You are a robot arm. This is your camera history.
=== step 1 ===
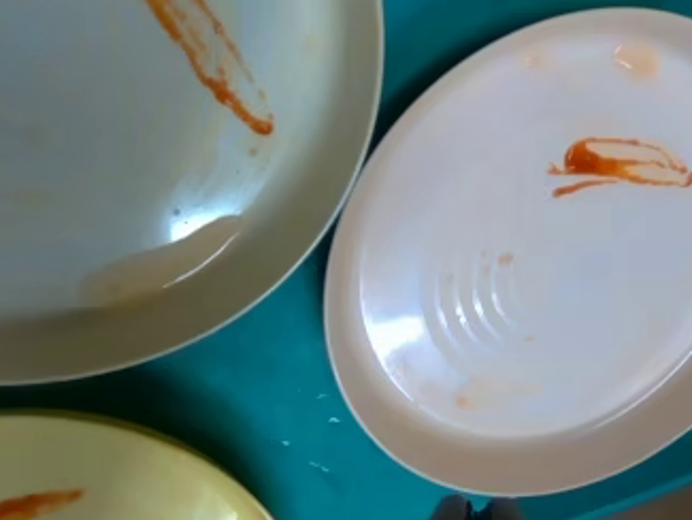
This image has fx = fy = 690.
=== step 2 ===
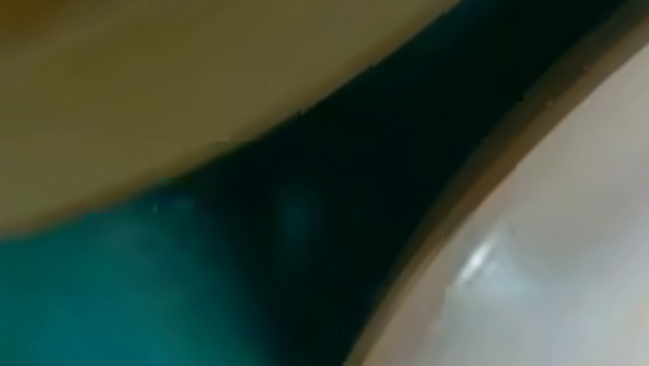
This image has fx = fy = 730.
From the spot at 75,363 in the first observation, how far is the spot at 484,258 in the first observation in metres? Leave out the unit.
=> 0.132
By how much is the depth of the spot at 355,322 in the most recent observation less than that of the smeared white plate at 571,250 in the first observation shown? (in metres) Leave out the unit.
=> 0.148
